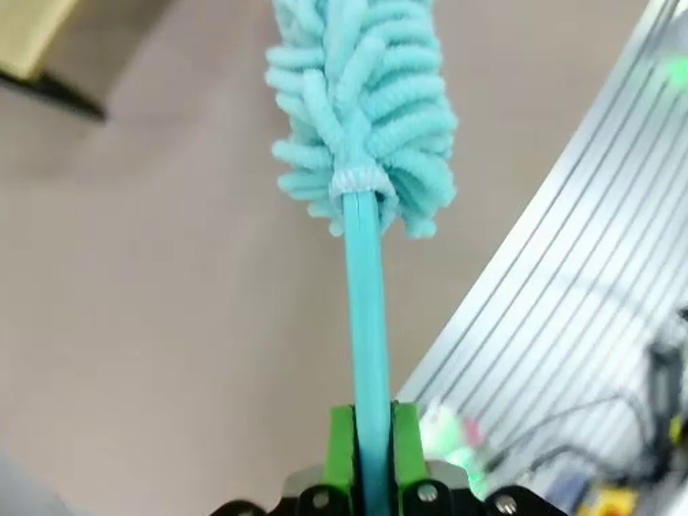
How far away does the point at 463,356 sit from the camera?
0.63 metres

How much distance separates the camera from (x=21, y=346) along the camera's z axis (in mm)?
460

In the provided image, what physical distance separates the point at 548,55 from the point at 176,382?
0.51 metres

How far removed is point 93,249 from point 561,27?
53.6 centimetres

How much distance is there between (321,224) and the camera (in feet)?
1.53

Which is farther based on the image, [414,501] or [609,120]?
[609,120]

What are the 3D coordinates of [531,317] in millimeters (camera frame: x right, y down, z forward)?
(251, 77, 629)

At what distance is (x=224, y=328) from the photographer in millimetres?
470

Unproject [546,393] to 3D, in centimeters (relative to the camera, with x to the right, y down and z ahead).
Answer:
(28.5, 18.7, 63.7)

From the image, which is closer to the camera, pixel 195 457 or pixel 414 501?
pixel 414 501

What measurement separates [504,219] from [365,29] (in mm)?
373

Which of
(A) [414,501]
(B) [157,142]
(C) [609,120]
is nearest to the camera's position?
(A) [414,501]

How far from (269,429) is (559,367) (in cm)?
40.8

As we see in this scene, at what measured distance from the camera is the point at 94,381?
46.8cm

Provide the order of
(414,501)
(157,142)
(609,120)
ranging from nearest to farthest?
1. (414,501)
2. (157,142)
3. (609,120)

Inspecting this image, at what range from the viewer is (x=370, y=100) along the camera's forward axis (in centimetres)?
13.0

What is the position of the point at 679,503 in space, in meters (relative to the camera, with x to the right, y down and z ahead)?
(0.505, 0.356, 0.555)

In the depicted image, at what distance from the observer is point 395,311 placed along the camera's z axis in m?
0.48

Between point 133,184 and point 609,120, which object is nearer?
point 133,184

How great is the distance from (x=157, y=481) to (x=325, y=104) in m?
0.49

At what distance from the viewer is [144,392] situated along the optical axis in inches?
18.58

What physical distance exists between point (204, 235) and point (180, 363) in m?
0.13

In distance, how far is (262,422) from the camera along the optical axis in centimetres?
48.1
